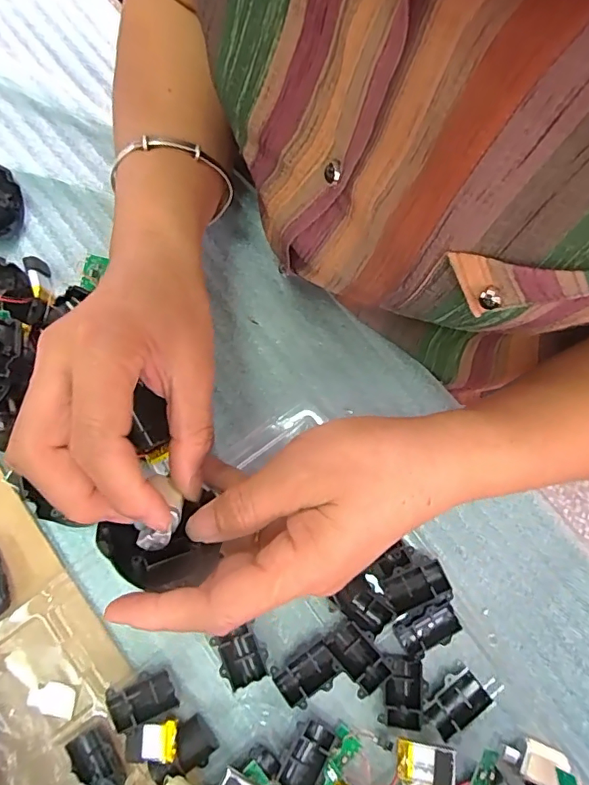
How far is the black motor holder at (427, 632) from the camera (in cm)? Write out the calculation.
Edges: (398, 643), (456, 615)
Physical size ≈ 3.9 cm
Size in the image = sqrt((456 - 398)^2 + (643 - 615)^2) = 64 px
Focal length ≈ 500 px
Distance = focal length * physical size / size in the image = 500 * 3.9 / 64 = 30.5 cm
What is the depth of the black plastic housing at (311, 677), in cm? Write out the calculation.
Edges: (280, 693), (334, 657)
Physical size ≈ 3.8 cm
Size in the image = sqrt((334 - 280)^2 + (693 - 657)^2) = 65 px
Distance = focal length * physical size / size in the image = 500 * 3.8 / 65 = 29.2 cm
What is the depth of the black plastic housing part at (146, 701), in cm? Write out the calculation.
Edges: (109, 714), (172, 682)
Physical size ≈ 4.2 cm
Size in the image = sqrt((172 - 109)^2 + (714 - 682)^2) = 71 px
Distance = focal length * physical size / size in the image = 500 * 4.2 / 71 = 29.6 cm
